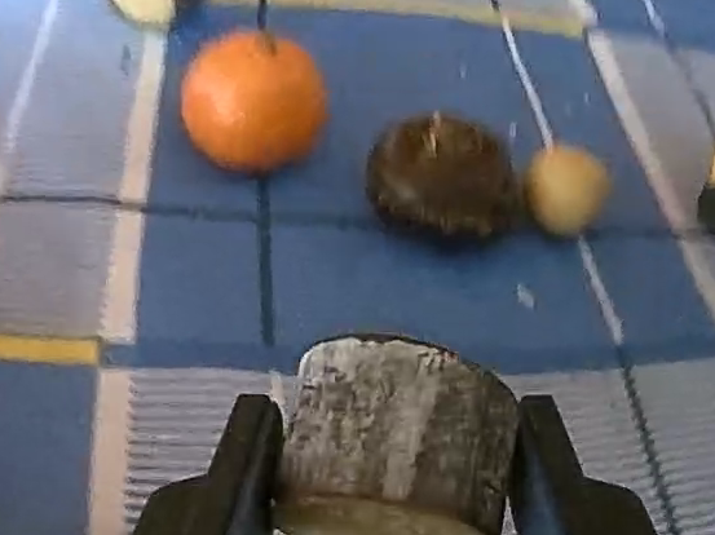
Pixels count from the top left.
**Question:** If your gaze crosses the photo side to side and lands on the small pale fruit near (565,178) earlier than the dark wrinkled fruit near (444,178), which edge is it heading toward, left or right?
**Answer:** left

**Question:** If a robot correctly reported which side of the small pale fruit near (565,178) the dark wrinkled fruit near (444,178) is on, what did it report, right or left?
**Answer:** left

